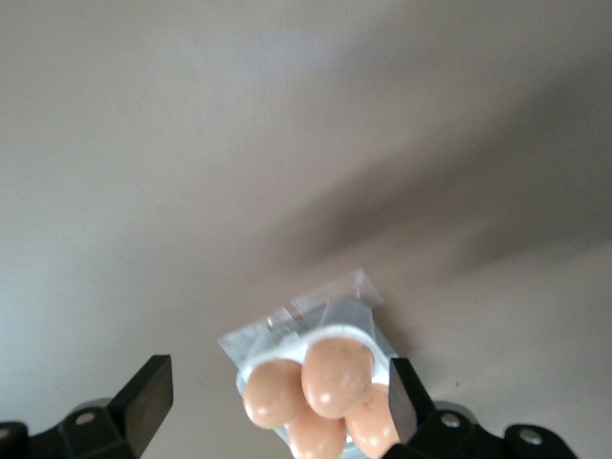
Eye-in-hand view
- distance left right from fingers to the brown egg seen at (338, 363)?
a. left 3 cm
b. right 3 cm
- b
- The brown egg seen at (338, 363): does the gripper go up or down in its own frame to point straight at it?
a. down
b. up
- a
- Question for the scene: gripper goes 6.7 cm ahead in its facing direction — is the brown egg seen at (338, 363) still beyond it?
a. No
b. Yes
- a
